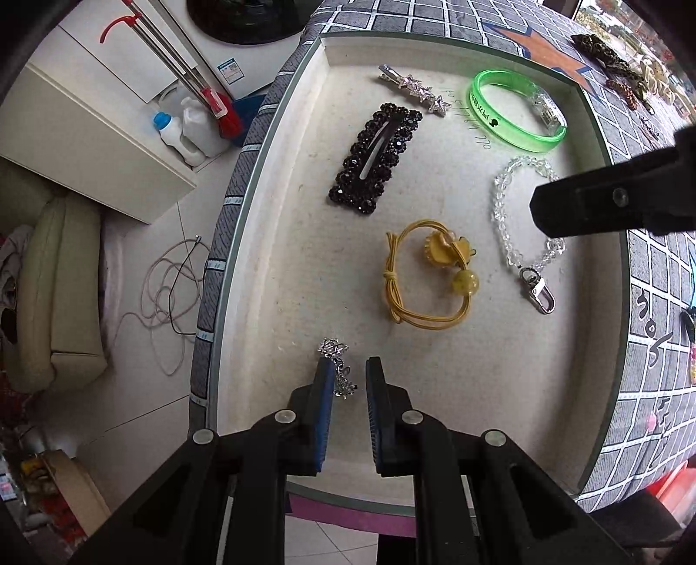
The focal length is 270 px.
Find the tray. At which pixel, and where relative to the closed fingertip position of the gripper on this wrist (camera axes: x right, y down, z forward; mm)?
[270,183], offset (-44, -98, 5)

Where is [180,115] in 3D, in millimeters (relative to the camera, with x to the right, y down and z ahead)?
(-587, -625, 626)

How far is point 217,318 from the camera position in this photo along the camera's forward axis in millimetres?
116

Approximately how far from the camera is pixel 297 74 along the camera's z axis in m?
0.13

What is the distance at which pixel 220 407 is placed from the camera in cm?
11.5

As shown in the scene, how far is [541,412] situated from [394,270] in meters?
0.12

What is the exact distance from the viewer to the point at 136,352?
0.79 m

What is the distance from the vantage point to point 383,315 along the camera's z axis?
135 mm

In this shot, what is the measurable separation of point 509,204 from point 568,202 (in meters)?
0.08

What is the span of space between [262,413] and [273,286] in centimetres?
7.5

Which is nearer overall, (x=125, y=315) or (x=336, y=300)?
(x=336, y=300)

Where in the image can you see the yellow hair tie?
(424, 278)

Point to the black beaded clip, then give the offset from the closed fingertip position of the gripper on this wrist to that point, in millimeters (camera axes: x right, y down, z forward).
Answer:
(376,157), offset (15, -114, 7)

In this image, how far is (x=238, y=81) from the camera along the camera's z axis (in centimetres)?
70.4

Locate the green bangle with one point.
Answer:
(517,111)

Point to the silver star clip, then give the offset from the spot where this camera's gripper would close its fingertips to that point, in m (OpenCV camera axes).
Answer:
[413, 88], offset (0.043, -0.176, 0.007)

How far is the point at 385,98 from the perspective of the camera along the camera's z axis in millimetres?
149

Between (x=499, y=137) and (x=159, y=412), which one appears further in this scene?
(x=159, y=412)

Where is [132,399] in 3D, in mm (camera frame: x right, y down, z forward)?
(-901, 424, 777)

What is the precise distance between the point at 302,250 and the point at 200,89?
859 millimetres

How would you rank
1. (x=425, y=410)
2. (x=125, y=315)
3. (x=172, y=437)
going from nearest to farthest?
(x=425, y=410) → (x=172, y=437) → (x=125, y=315)

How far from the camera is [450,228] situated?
134 millimetres

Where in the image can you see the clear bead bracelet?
(517,230)
